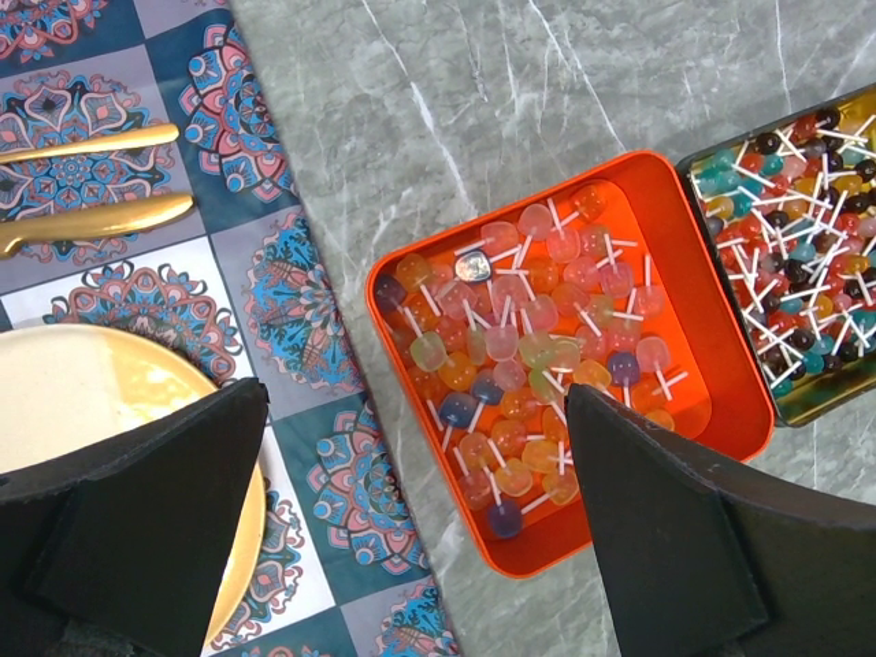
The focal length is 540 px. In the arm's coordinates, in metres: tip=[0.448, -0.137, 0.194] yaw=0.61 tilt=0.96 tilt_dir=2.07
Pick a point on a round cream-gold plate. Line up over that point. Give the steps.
Round cream-gold plate: pixel (80, 383)
Where the gripper would land: (383, 381)
Error right in the picture ~ -0.167 m
Error up in the picture ~ -0.003 m
Picture right, in the arm's axes = (cos(yaw), sin(yaw)) = (cos(0.61), sin(0.61)) = (0.820, 0.573)
Picture up, in the arm's axes = (-sin(yaw), cos(yaw)) = (-0.573, 0.820)
Move = error right * picture right + error up * picture up = -0.167 * (0.820, 0.573) + (-0.003) * (-0.573, 0.820) = (-0.135, -0.098) m
Goal = tip + move = (0.448, -0.137) + (-0.135, -0.098) = (0.313, -0.235) m
Length of the move = sqrt((-0.135)**2 + (-0.098)**2) = 0.167 m
Lined up before the move (within 0.02 m)? 0.167 >= 0.02, so no
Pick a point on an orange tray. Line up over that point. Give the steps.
Orange tray: pixel (722, 409)
Where the gripper would land: (383, 381)
Error right in the picture ~ 0.216 m
Error up in the picture ~ -0.018 m
Picture right, in the arm's axes = (cos(yaw), sin(yaw)) = (cos(0.61), sin(0.61)) = (0.820, 0.573)
Picture up, in the arm's axes = (-sin(yaw), cos(yaw)) = (-0.573, 0.820)
Move = error right * picture right + error up * picture up = 0.216 * (0.820, 0.573) + (-0.018) * (-0.573, 0.820) = (0.187, 0.109) m
Goal = tip + move = (0.448, -0.137) + (0.187, 0.109) = (0.635, -0.028) m
Length of the move = sqrt(0.187**2 + 0.109**2) = 0.216 m
Lined up before the move (within 0.02 m)? 0.216 >= 0.02, so no
